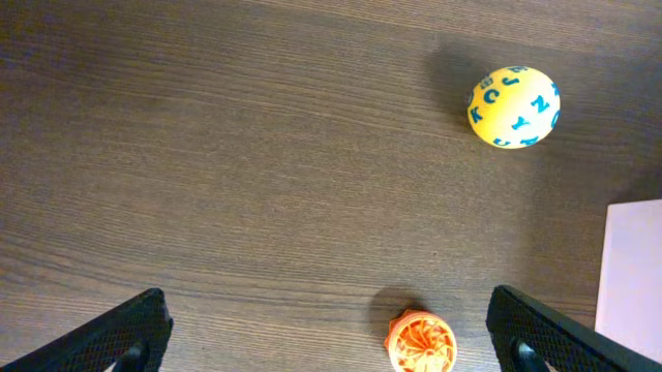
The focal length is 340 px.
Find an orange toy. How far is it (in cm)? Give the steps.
Pixel: (421, 346)
Edges: (385, 341), (455, 341)
Apparent size = 455 - 385 = 70 px
Real size ≈ 5.3 cm
Depth = focal length × real size / apparent size = 340 × 5.3 / 70 = 25.7 cm
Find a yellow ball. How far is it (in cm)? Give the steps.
Pixel: (513, 107)
Edges: (513, 67), (513, 148)
Apparent size = 148 - 67 = 81 px
Real size ≈ 6.2 cm
Depth = focal length × real size / apparent size = 340 × 6.2 / 81 = 26.0 cm
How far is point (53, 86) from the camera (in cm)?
29.2
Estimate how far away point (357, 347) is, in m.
0.273
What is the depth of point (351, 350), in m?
0.272
